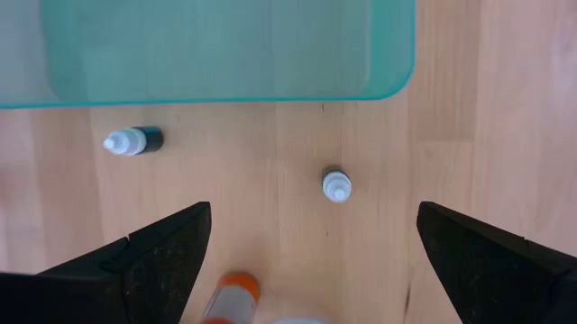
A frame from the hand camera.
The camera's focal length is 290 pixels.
<question>Reading the image from its left edge, does the white cap @ (337, 185) come later than the orange bottle @ (231, 307)?
A. no B. yes</question>
<answer>B</answer>
<question>Interpolating halfway from the white cap @ (337, 185) toward the orange bottle @ (231, 307), is the new point to the right or left of where you started?
A. left B. right</question>
<answer>A</answer>
<question>For someone behind the camera facing the same way, is the teal tray @ (95, 52) on their left-hand side?
A. yes B. no</question>
<answer>A</answer>
